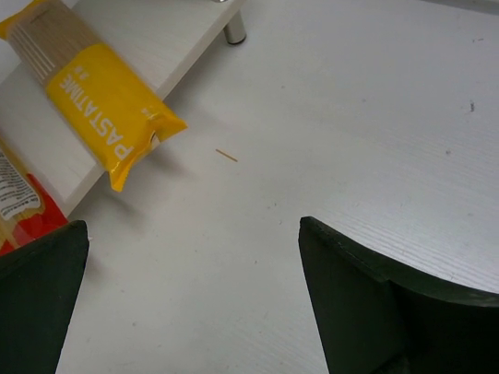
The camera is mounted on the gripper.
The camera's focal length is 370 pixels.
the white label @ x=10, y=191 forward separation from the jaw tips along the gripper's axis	12 centimeters.
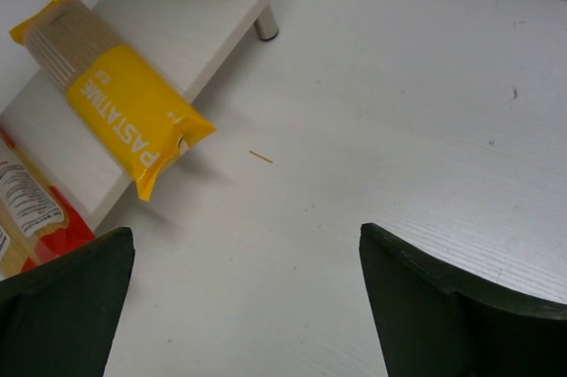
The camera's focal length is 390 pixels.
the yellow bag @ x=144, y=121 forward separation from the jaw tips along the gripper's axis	17 centimeters.
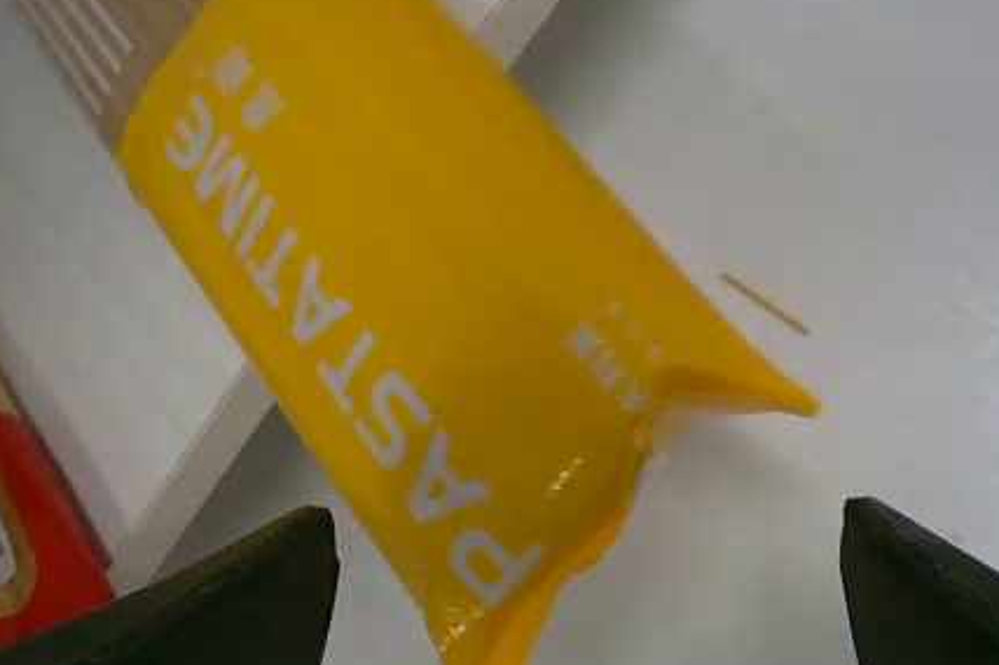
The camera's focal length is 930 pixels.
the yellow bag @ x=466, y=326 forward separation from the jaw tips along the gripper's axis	3 centimeters.
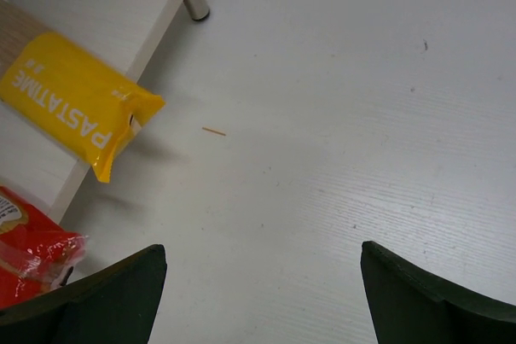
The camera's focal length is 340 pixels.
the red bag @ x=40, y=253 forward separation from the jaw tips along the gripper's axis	5 centimeters.
